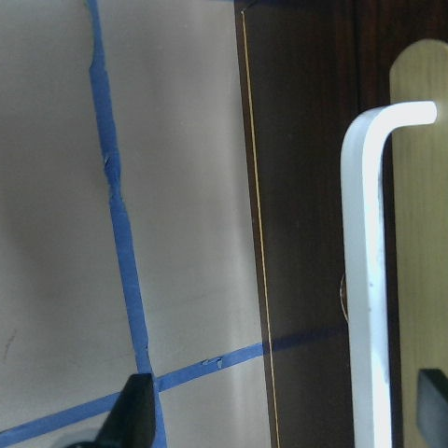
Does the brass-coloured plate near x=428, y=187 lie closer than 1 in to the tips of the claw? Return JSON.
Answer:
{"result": false}
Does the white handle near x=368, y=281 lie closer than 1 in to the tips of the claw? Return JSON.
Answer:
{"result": false}
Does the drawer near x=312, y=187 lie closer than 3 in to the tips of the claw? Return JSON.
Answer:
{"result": false}
